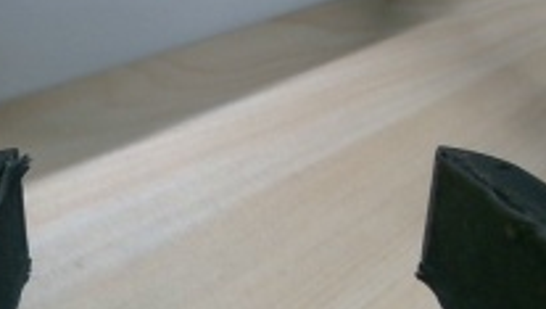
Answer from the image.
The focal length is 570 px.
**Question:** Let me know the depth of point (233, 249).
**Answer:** 19.3 cm.

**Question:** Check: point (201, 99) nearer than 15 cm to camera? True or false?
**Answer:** False.

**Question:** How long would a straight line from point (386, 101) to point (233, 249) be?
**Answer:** 12.3 cm.

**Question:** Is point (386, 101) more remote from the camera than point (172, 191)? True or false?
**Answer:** True.

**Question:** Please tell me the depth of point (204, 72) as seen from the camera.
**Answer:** 23.0 cm.

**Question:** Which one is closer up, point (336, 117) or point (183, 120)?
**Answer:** Point (183, 120).

